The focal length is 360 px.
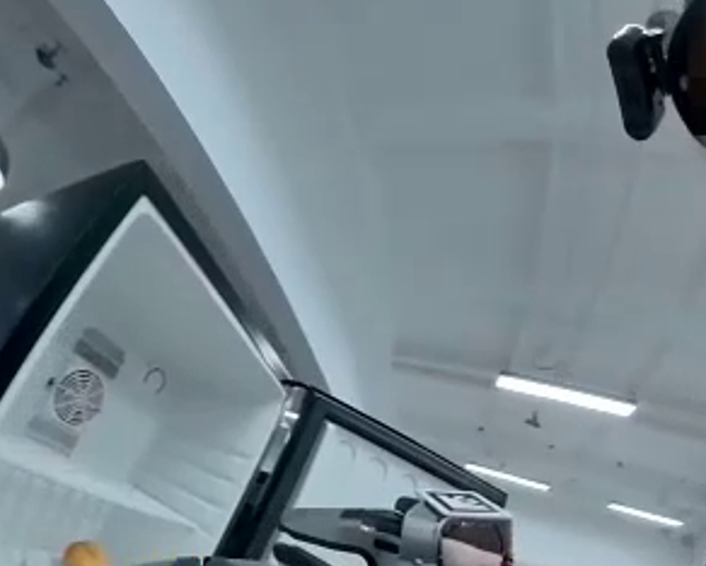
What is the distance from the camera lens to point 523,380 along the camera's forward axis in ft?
10.71

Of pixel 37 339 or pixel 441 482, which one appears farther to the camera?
pixel 441 482

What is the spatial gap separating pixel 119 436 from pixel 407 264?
3191 millimetres

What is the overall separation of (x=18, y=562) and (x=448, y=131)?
9.440 feet

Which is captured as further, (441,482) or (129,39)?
(129,39)

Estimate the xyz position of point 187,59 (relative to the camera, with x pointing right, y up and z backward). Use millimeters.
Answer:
(-539, 886, -1253)

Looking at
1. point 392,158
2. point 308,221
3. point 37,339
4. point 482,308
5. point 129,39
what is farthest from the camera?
point 482,308

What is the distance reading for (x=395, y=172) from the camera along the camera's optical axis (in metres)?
2.86

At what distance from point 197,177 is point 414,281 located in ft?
8.21

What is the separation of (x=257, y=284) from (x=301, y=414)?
5.021 feet

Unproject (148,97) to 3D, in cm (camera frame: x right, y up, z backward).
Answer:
(-67.0, 72.3, -117.9)

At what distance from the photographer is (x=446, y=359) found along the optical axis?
4.30 metres

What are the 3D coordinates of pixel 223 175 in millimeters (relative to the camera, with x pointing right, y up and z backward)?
(-495, 459, -1457)

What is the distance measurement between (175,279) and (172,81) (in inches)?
47.48

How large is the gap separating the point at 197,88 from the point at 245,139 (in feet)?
1.10

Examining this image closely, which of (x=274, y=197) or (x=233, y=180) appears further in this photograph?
(x=274, y=197)

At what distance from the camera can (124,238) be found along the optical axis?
29.0 centimetres

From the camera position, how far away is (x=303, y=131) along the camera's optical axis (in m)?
2.08

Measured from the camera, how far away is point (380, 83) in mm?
2386

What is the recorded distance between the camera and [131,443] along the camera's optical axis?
0.45 m

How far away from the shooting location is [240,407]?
19.94 inches

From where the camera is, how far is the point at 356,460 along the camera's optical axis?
0.50 m

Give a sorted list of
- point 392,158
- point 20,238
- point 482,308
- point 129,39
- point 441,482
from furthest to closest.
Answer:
point 482,308 > point 392,158 > point 129,39 > point 441,482 > point 20,238
